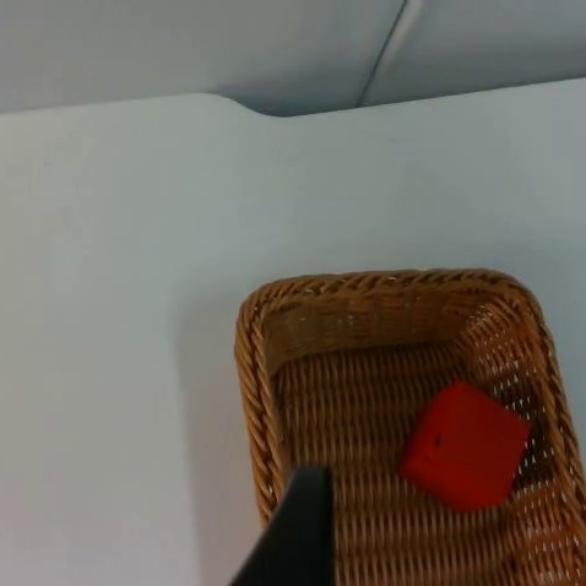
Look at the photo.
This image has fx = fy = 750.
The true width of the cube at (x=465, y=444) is 6 cm.
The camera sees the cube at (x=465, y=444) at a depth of 40 cm.
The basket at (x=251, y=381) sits 39 cm from the camera.
